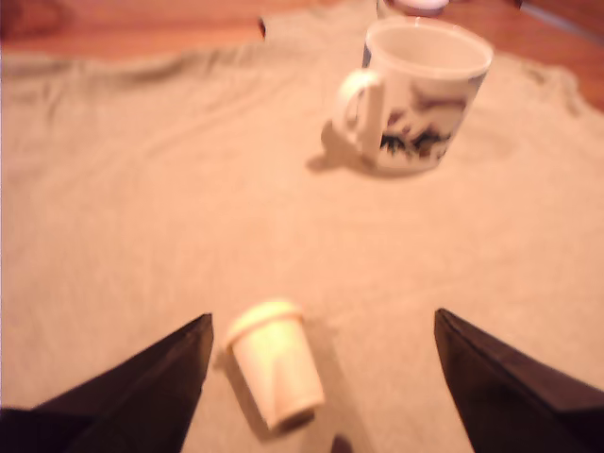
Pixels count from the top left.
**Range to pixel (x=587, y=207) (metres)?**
0.295

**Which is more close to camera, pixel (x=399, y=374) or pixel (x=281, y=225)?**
pixel (x=399, y=374)

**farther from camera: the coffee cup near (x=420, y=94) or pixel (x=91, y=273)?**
coffee cup near (x=420, y=94)

